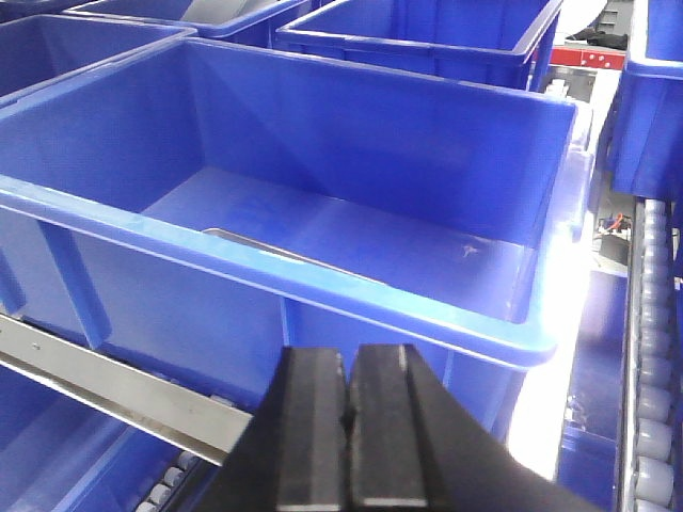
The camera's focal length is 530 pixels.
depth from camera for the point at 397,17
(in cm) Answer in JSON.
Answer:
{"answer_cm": 103.7}
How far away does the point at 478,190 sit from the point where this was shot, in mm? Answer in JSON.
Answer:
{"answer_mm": 568}
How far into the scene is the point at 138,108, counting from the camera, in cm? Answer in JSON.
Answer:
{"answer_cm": 59.0}
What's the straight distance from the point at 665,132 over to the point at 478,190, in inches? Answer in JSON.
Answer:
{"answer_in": 7.7}
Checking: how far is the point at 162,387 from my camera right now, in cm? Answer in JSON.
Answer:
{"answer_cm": 43.8}
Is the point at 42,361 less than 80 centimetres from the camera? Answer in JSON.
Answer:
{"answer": true}
